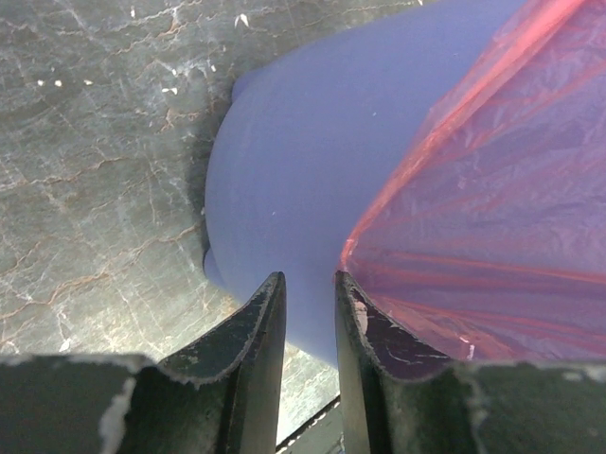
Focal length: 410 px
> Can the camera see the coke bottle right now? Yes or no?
No
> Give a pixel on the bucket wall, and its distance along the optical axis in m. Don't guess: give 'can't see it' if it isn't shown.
x=304, y=161, 0.17 metres
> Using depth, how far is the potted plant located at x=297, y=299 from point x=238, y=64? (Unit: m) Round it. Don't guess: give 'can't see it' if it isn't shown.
can't see it
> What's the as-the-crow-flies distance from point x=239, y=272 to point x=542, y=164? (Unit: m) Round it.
0.15
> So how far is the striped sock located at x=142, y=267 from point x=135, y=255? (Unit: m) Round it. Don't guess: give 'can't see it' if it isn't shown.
can't see it
